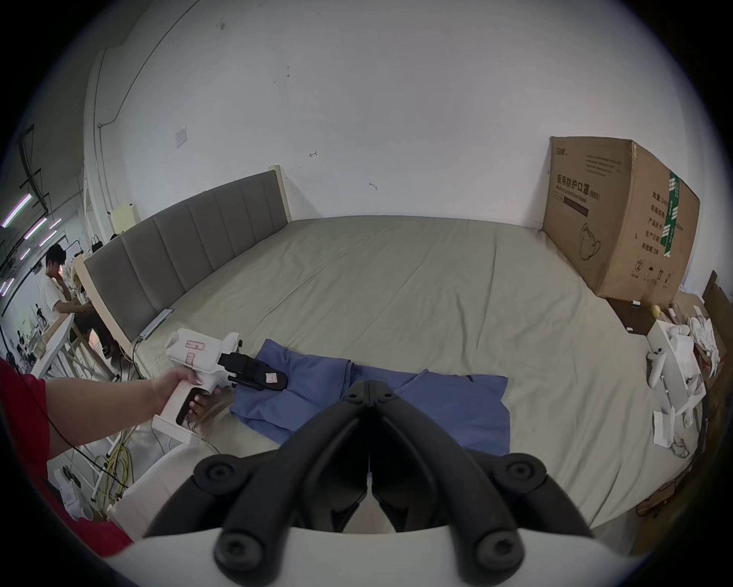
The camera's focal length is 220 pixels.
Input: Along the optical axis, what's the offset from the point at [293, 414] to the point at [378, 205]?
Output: I'd say 83.0 centimeters.
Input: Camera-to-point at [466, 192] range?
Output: The camera is 92.6 centimeters from the point at [466, 192].
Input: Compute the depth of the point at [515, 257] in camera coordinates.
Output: The point at [515, 257] sits about 62.8 centimeters away.
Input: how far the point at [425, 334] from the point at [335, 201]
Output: Around 102.8 centimeters, point to point.
